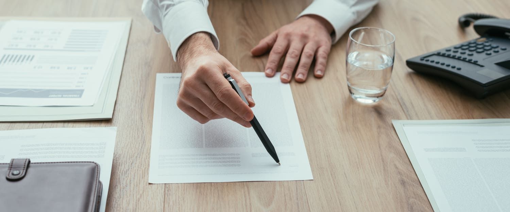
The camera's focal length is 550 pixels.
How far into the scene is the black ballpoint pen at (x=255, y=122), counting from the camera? 28.4 inches
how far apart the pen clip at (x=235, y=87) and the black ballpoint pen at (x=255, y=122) 2.1 inches
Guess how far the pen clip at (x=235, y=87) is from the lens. 28.8 inches
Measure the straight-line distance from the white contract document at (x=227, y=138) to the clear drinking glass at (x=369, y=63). 9.6 inches
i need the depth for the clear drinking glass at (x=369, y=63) 32.3 inches
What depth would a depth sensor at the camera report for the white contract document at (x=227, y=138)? 29.6 inches
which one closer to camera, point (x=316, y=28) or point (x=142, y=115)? Point (x=142, y=115)
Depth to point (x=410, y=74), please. 35.2 inches
